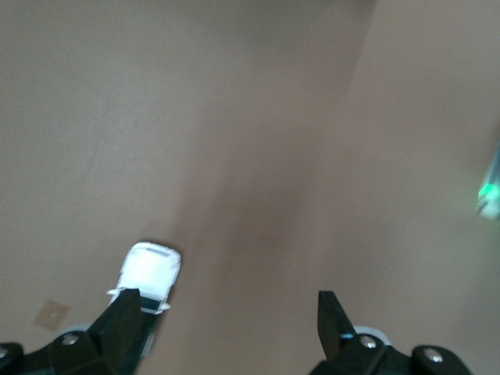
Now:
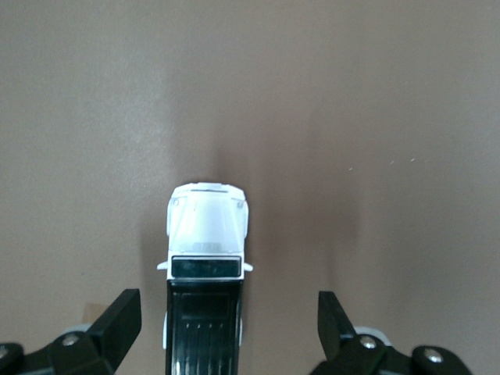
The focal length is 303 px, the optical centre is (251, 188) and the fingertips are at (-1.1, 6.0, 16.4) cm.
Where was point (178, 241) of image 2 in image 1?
[127, 279]
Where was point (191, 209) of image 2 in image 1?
[141, 261]
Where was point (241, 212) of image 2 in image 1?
[172, 271]
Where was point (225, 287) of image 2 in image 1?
[147, 316]
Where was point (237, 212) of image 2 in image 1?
[170, 271]
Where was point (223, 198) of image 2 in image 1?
[164, 259]
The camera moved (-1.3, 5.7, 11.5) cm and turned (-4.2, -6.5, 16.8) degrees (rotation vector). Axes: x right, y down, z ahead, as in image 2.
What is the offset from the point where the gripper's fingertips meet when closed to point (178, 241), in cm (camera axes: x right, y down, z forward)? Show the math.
In image 1: (127, 279)
Lens distortion: small
Corrected for the turn = (127, 279) rotated by (4.2, 6.5, -16.8) degrees = (194, 278)
Shift in y = 278 − 241 = 37 px
Pixels from centre = 278 − 188 = 90 px
Depth = (focal length × move down − pixels from centre × move ahead) ÷ shift = (303 × 5.7 − 90 × 11.5) ÷ 37 = (1727.1 − 1035) ÷ 37 = 692.1 ÷ 37 = 18.7 cm
Right of the camera = (x − centre x) × depth ÷ focal length = (178 − 251) × 18.7 ÷ 303 = -4.5 cm
Down from the camera = (y − centre y) × depth ÷ focal length = (241 − 188) × 18.7 ÷ 303 = 3.3 cm
Offset = (right, down, depth) − fingertips = (-4.5, 3.3, 18.7) − (-1.1, 6.0, 16.4) = (-3.4, -2.7, 2.3) cm
Would closing now pinch that exact spot? no
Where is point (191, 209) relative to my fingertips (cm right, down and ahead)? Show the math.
In image 1: (141, 261)
Lens distortion: small
Corrected for the turn = (141, 261) rotated by (4.2, 6.5, -16.8) degrees = (201, 259)
Shift in y = 259 − 209 = 50 px
Pixels from centre = 259 − 188 = 71 px
Depth = (focal length × move down − pixels from centre × move ahead) ÷ shift = (303 × 5.7 − 71 × 11.5) ÷ 50 = (1727.1 − 816.5) ÷ 50 = 910.6 ÷ 50 = 18.2 cm
Right of the camera = (x − centre x) × depth ÷ focal length = (191 − 251) × 18.2 ÷ 303 = -3.6 cm
Down from the camera = (y − centre y) × depth ÷ focal length = (209 − 188) × 18.2 ÷ 303 = 1.3 cm
Offset = (right, down, depth) − fingertips = (-3.6, 1.3, 18.2) − (-1.1, 6.0, 16.4) = (-2.5, -4.7, 1.8) cm
Would closing now pinch that exact spot? no
